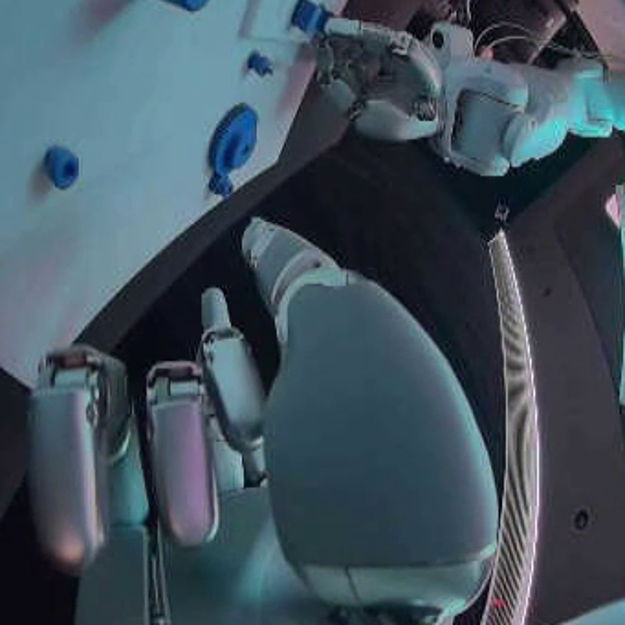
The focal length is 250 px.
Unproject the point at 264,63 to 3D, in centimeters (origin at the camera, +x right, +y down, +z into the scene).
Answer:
(-3.4, -16.9, 16.8)

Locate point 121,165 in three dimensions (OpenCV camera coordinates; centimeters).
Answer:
(-11.7, -7.8, 11.7)

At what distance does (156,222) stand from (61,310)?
10.0 cm

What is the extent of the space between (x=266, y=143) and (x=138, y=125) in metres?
0.210

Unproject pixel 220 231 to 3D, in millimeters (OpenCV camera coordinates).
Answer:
(-138, -102, 357)

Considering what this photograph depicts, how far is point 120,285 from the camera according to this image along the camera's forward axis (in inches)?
6.96

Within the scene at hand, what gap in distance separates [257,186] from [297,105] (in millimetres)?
123

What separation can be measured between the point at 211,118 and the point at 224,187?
6.6cm

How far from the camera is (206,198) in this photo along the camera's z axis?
24.2 cm

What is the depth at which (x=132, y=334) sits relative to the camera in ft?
0.827

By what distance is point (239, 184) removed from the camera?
29.9 centimetres

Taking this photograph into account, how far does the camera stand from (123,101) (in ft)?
0.300

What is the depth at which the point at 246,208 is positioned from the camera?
0.398 metres

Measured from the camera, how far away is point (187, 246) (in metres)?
0.282

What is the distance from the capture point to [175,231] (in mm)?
220

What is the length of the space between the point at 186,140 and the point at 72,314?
140 mm

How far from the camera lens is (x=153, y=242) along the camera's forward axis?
0.196 metres

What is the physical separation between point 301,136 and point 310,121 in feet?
0.088
